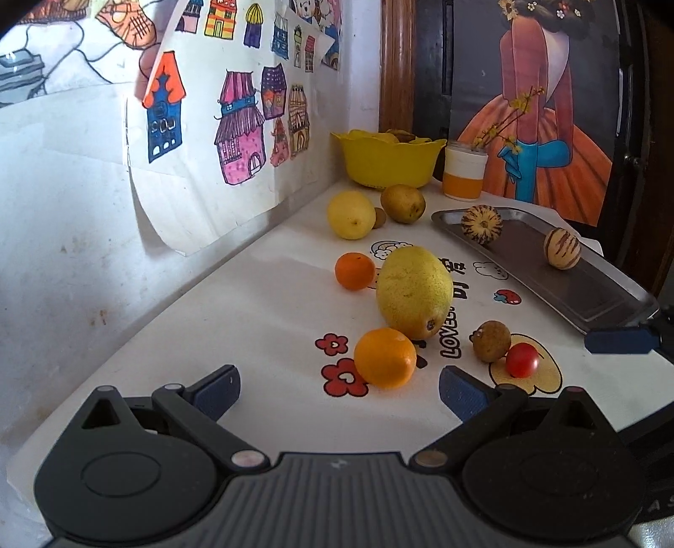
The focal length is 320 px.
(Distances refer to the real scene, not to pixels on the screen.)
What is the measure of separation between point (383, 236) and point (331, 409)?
0.245 metres

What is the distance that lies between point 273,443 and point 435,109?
88.4cm

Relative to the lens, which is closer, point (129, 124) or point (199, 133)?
point (129, 124)

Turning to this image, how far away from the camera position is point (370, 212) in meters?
0.328

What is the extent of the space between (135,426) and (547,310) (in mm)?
299

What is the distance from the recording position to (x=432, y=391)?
0.548ft

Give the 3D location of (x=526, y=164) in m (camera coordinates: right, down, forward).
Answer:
(0.551, -0.377, 0.745)

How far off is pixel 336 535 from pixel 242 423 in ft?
0.361

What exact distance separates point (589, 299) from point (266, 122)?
38.6 cm

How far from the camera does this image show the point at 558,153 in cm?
69.6

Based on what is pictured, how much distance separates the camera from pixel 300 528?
40 mm

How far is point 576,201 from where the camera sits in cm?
75.5

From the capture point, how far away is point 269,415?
144mm

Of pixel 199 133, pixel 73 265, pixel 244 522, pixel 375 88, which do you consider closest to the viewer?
pixel 244 522

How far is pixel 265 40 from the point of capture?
0.232m

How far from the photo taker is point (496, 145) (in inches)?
29.19

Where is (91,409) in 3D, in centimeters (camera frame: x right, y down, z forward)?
(-6.9, 3.3, 6.2)

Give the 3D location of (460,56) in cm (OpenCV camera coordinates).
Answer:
(33.0, -64.6, 62.6)

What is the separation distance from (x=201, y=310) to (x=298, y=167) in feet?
0.866

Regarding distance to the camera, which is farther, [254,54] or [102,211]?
[254,54]

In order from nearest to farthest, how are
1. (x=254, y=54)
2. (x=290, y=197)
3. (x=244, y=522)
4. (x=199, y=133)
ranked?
(x=244, y=522)
(x=199, y=133)
(x=254, y=54)
(x=290, y=197)

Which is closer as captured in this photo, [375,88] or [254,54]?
[254,54]

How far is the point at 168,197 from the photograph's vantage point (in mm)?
184
